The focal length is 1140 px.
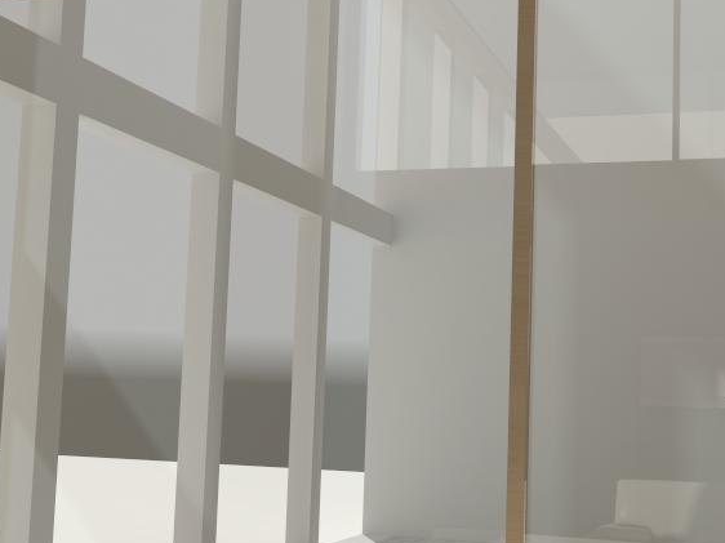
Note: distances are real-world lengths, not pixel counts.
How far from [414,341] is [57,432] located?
3.99 feet

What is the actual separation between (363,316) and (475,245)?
39cm

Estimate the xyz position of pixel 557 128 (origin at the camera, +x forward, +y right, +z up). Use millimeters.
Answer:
(3199, 549, 402)

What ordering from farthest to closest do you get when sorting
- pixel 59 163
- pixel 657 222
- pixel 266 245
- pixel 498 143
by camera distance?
pixel 59 163
pixel 266 245
pixel 498 143
pixel 657 222

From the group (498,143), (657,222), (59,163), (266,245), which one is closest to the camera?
(657,222)

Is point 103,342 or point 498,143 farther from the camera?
point 103,342

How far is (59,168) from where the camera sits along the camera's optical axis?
377cm

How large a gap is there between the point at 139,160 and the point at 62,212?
32 cm

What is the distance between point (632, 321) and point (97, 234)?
172 cm

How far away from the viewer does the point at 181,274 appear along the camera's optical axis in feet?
11.7

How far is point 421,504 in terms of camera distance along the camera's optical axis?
10.6ft

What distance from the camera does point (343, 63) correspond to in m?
3.47

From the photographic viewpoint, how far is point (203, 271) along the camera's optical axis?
140 inches

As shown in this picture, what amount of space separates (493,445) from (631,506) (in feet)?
1.35

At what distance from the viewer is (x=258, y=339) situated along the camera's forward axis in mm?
3466

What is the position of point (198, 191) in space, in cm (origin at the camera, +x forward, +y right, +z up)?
(359, -51, 25)

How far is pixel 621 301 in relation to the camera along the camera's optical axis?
10.1ft

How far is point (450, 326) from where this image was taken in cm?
327

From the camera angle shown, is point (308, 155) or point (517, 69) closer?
point (517, 69)

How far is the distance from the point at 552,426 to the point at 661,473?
1.03 feet

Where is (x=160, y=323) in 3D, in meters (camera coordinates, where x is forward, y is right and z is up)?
(3.58, -0.63, -0.16)

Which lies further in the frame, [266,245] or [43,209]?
[43,209]

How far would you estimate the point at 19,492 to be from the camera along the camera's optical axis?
3.69 meters
